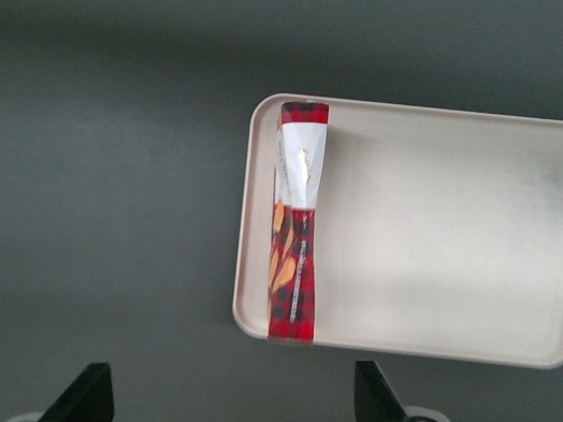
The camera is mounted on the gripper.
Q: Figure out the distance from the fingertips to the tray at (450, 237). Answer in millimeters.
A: approx. 366 mm
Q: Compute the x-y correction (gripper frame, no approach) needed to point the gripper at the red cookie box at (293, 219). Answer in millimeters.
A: right 42 mm, up 30 mm
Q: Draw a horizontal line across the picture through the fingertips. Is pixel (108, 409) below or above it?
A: below
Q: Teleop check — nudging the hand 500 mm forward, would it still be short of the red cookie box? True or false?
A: false
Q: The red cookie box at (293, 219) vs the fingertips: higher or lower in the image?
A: higher
